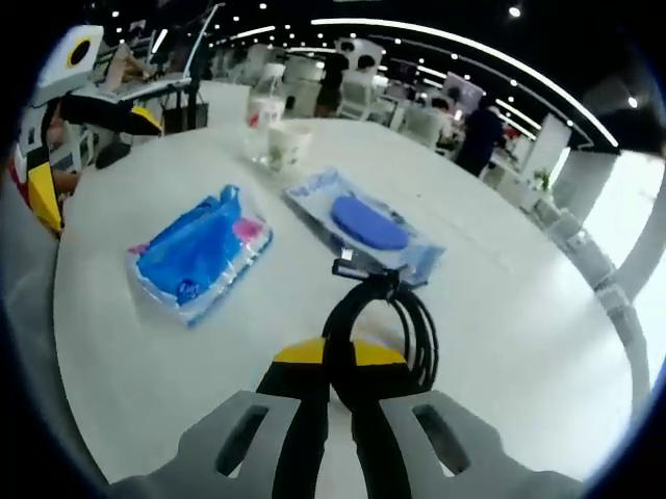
**The spot at column 287, row 388 is less than 5 in from camera, true? (Y/N)**
Y

**between the spot at column 246, row 174 and the spot at column 330, row 112 which is further from camera
Use a full sentence.**
Of the spot at column 246, row 174 and the spot at column 330, row 112, the one farther from the camera is the spot at column 330, row 112.

**Where along the depth axis is the spot at column 227, row 303, counting from the camera? A rough figure will do. Use a full sentence.**
The estimated depth of the spot at column 227, row 303 from the camera is 6 in.

**Give me the range from the camera to the spot at column 405, row 161. A rough figure will do. Use a full sentence.**
The camera is separated from the spot at column 405, row 161 by 23 in.

**Say the depth of the spot at column 368, row 188. A rough figure will do. Use a full sentence.**
Looking through the camera, the spot at column 368, row 188 is about 15 in away.

**Calculate the distance from the spot at column 246, row 174 to the spot at column 405, row 161. A rough figure will do. Use a full sentence.**
The spot at column 246, row 174 and the spot at column 405, row 161 sit about 18 in from each other.

**Find the depth of the spot at column 196, row 164. A rough figure will do. Use a full sentence.**
Along the camera's viewing axis, the spot at column 196, row 164 is 12 in out.

